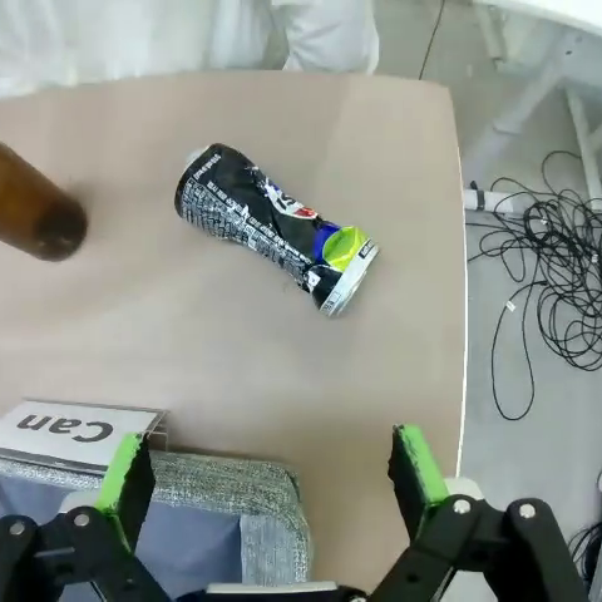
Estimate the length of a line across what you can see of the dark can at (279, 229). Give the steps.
Actual span ≈ 12.5 cm
Endpoints: (187, 167), (359, 283)
Span in the image = sqrt((359 - 187)^2 + (283 - 167)^2) = 207 px
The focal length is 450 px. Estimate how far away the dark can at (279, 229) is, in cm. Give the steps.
Distance = focal length * actual span / span in the image = 450 * 12.5 / 207 = 27.2 cm
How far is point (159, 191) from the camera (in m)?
0.325
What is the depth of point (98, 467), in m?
0.223
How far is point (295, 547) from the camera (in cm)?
20.6
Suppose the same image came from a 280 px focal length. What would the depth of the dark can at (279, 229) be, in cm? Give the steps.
Distance = focal length * actual span / span in the image = 280 * 12.5 / 207 = 16.9 cm
